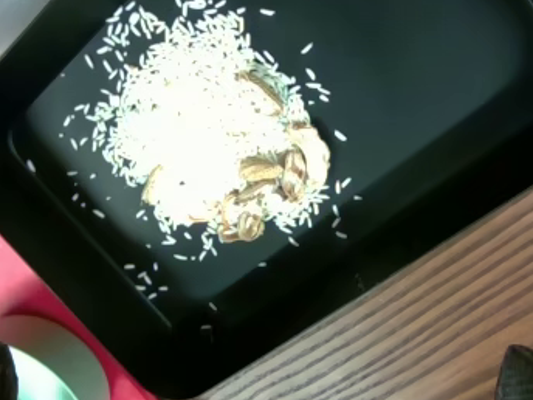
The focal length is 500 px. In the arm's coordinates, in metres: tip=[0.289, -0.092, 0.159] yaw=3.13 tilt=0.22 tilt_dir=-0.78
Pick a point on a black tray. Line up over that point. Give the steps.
Black tray: pixel (508, 45)
Going straight down, the gripper lands at: (308, 165)
Error right in the picture: about 0.086 m
Error up in the picture: about 0.057 m
Picture right, in the arm's axes = (cos(yaw), sin(yaw)) = (cos(3.13), sin(3.13)) = (-1.000, 0.012)
Picture up, in the arm's axes = (-sin(yaw), cos(yaw)) = (-0.012, -1.000)
Move = error right * picture right + error up * picture up = 0.086 * (-1.000, 0.012) + 0.057 * (-0.012, -1.000) = (-0.087, -0.056) m
Target = tip + move = (0.289, -0.092) + (-0.087, -0.056) = (0.202, -0.148) m
Length of the move = sqrt((-0.087)^2 + (-0.056)^2) = 0.103 m
Lined up already (within 0.02 m)? 0.103 >= 0.02, so no
